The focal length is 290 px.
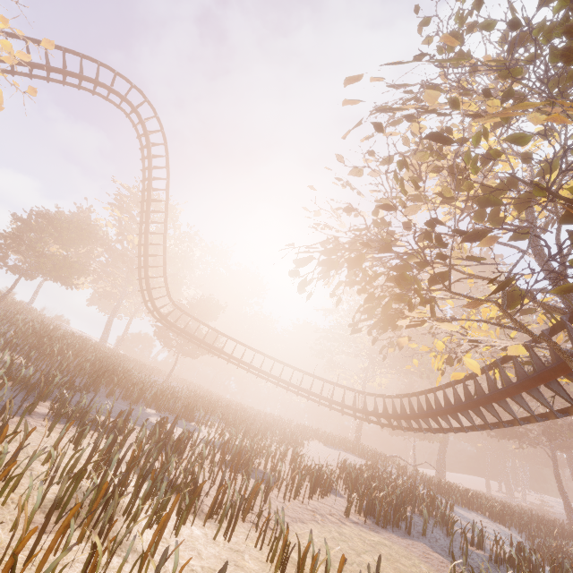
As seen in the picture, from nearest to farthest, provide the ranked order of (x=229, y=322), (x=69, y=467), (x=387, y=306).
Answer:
(x=69, y=467)
(x=387, y=306)
(x=229, y=322)

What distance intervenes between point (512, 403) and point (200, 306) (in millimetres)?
43611

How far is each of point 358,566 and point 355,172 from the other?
33.7 ft

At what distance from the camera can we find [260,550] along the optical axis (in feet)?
22.0

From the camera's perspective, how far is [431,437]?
4628 cm

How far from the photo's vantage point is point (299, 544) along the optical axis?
5906mm

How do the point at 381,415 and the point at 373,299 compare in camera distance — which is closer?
the point at 373,299

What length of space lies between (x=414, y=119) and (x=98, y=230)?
169 feet

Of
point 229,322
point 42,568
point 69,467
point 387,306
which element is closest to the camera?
point 42,568

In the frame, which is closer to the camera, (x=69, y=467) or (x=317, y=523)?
(x=69, y=467)

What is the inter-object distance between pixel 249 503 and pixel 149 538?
286 centimetres

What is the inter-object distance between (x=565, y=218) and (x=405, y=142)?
363cm

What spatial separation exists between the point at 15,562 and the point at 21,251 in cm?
3882

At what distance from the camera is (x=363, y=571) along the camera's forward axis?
24.6 ft

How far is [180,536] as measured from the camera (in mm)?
6145

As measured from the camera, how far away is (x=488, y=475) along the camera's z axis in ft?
200

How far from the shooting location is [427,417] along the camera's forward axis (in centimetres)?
1555

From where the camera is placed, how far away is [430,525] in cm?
1441

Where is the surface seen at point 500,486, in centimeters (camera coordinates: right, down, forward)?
(5262, 4911, 7031)

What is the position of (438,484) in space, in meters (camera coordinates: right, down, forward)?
(14.14, 18.47, 26.69)

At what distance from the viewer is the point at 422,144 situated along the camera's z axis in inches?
416

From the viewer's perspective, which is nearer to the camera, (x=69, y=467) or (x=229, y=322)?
(x=69, y=467)

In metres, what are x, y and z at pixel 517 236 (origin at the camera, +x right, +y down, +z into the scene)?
(7.03, -1.51, 8.73)
